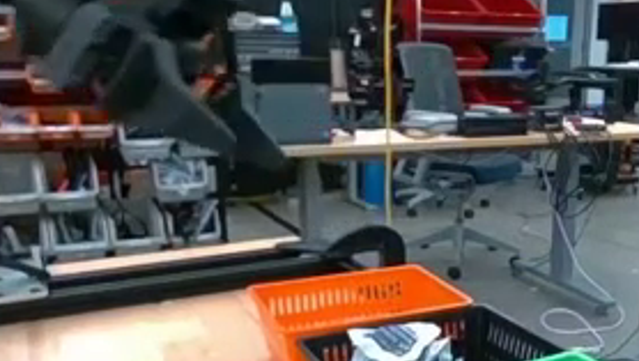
The camera is separated from the spot at pixel (x=594, y=152) by 3.0 meters.
The spot at pixel (x=136, y=173) sits 2.3 meters from the camera.
The spot at pixel (x=624, y=210) sits 4.1 meters from the camera.
Looking through the camera, the spot at pixel (x=463, y=283) is about 3.0 meters away.
The image puts the spot at pixel (x=10, y=136) at a depth of 2.1 meters.
The z-distance from the camera to the spot at pixel (x=295, y=297) is 0.6 meters.
Along the camera's viewing axis, the spot at pixel (x=368, y=189) is 4.0 meters out.
